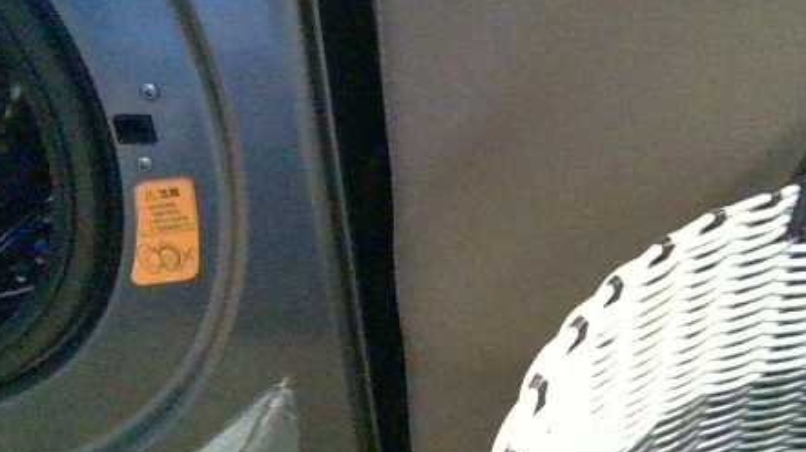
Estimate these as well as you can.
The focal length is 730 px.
gripper to the white basket at [724, 341]: go left or go right? Answer in a sentence.
Answer: Relative to my fingers, the white basket at [724, 341] is on my right.
Estimate how much forward motion is left before the fingertips draw level with the white basket at [724, 341]. A rough figure will do. Answer in a sentence.
Answer: Along the gripper's pointing direction, the white basket at [724, 341] lies ahead of the fingertips by 0.21 metres.
